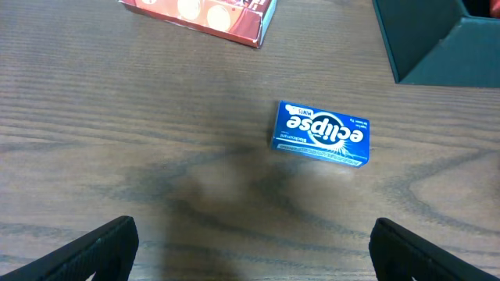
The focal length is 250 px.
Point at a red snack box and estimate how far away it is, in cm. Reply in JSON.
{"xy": [235, 19], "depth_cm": 22.7}
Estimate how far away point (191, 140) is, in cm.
21.2
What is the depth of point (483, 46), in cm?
19.9
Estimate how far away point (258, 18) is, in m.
0.221
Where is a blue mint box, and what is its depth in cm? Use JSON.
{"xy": [318, 133], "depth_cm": 19.8}
